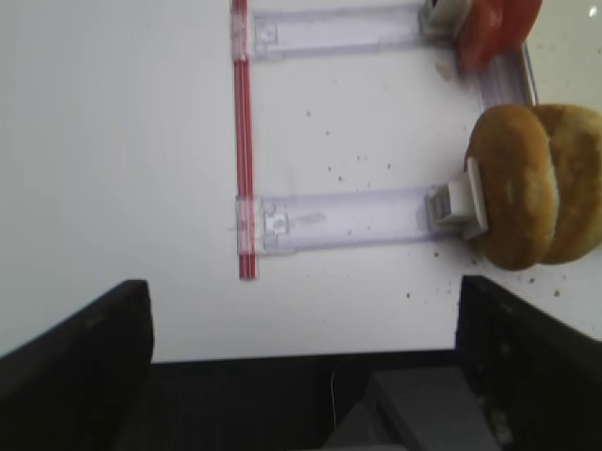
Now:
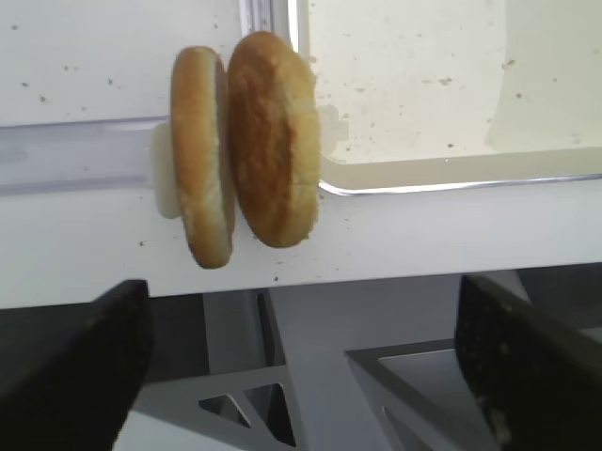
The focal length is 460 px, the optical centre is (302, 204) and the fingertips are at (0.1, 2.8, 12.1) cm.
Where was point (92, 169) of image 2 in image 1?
[374, 227]
